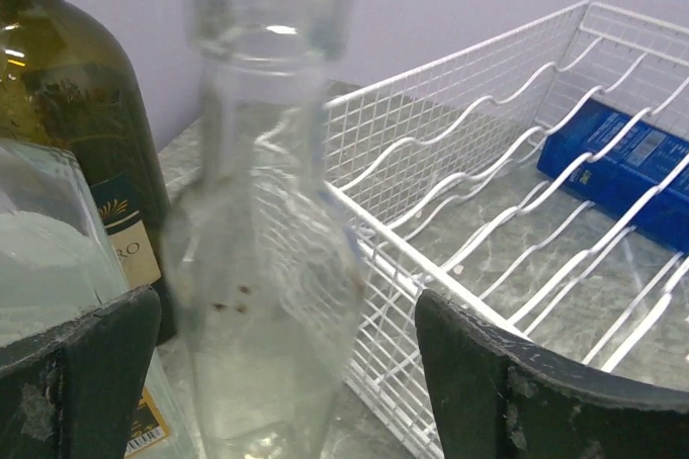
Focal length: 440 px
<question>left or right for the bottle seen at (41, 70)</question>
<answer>Left</answer>
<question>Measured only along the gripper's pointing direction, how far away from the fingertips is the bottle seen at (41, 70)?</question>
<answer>9 cm</answer>
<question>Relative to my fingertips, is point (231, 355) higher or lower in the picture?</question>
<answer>Lower</answer>
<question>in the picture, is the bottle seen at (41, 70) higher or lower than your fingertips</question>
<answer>Higher</answer>
